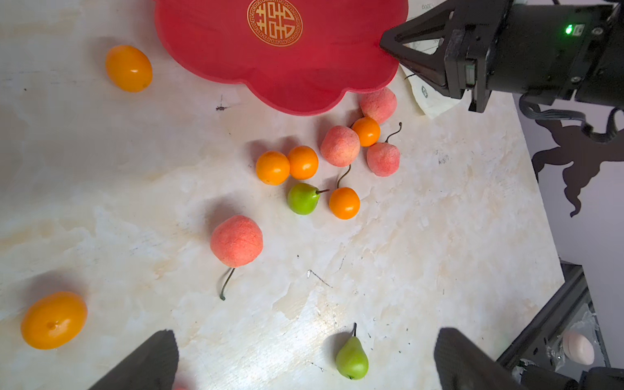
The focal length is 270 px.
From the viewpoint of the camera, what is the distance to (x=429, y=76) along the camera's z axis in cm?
24.2

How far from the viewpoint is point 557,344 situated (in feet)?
1.646

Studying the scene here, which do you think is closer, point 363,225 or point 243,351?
point 243,351

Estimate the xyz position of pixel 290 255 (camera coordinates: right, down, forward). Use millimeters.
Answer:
(-22, 58, 283)

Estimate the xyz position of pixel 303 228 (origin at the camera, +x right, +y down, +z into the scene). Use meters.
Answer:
(-0.009, 0.033, 0.294)

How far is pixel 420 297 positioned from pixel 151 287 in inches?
12.29

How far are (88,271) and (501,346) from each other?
1.778 ft

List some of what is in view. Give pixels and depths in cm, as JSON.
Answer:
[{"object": "empty red fruit bowl", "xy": [204, 20], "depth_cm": 24.7}]

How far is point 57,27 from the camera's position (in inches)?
8.20

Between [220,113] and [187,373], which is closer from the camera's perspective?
[187,373]

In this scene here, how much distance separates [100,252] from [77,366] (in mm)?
75

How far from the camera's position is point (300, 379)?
273mm

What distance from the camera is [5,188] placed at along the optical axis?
0.604 feet

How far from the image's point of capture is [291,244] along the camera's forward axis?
0.935 ft

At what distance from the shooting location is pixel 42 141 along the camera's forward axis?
7.74 inches

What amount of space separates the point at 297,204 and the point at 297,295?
0.287 ft

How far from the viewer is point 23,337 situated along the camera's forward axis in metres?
0.166

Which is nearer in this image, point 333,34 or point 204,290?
point 204,290
